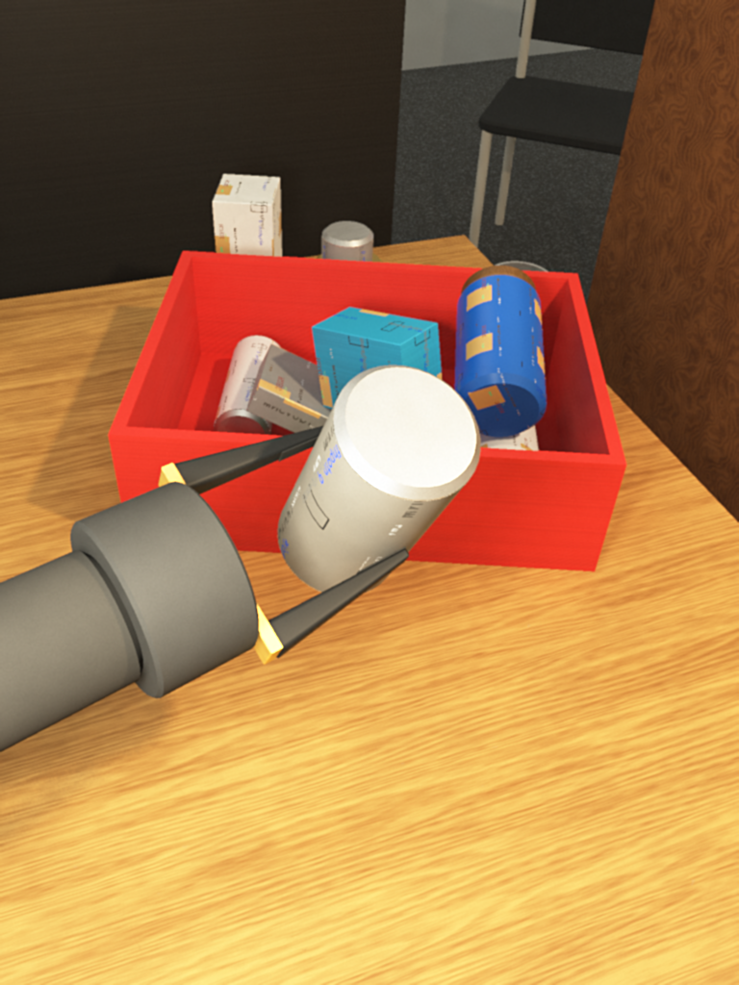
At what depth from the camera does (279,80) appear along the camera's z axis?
130.2cm

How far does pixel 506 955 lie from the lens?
550 mm

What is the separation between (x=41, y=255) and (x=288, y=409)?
71.4cm

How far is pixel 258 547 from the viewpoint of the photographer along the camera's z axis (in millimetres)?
787

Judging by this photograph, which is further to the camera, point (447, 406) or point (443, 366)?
point (443, 366)

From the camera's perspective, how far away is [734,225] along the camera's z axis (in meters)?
1.09

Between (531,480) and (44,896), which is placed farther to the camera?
(531,480)

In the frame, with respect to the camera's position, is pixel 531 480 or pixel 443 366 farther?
pixel 443 366

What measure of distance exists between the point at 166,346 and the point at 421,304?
0.885 ft

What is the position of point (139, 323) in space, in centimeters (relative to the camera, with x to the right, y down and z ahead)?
(-26.3, -19.2, 105.0)

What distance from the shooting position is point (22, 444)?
883 millimetres

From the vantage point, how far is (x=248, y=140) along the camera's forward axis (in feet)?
4.40

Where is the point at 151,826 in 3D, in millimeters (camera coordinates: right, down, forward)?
(-142, 218, 601)

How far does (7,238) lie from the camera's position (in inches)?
51.49

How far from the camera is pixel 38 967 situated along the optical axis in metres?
0.54

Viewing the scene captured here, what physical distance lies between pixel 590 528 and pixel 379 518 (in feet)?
1.32

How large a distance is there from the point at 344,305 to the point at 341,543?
0.57m
